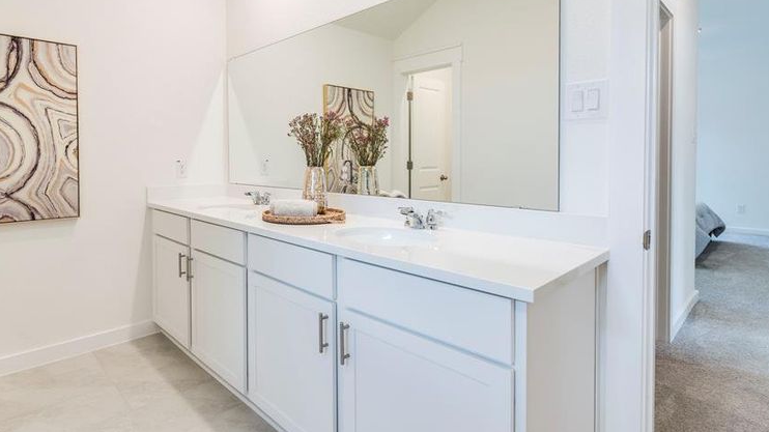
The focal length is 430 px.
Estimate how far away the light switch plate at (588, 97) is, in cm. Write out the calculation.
Edge pixels: (563, 99), (607, 99)
Real size ≈ 14.2 cm
Apparent size = 607 − 563 = 44 px
Distance from the camera = focal length × real size / apparent size = 430 × 14.2 / 44 = 138.8 cm
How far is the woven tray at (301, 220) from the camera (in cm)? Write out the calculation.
Edge pixels: (262, 218), (346, 215)
Real size ≈ 37.7 cm
Apparent size = √((346 − 262)² + (218 − 215)²) = 84 px
Distance from the camera = focal length × real size / apparent size = 430 × 37.7 / 84 = 193.0 cm
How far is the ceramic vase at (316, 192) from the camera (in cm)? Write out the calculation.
Edge pixels: (319, 166), (318, 213)
Real size ≈ 24.4 cm
Apparent size = √((319 − 318)² + (213 − 166)²) = 47 px
Distance from the camera = focal length × real size / apparent size = 430 × 24.4 / 47 = 223.2 cm
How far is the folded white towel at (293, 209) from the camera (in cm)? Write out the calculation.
Edge pixels: (269, 208), (318, 208)
Real size ≈ 22.2 cm
Apparent size = 318 − 269 = 49 px
Distance from the camera = focal length × real size / apparent size = 430 × 22.2 / 49 = 194.8 cm
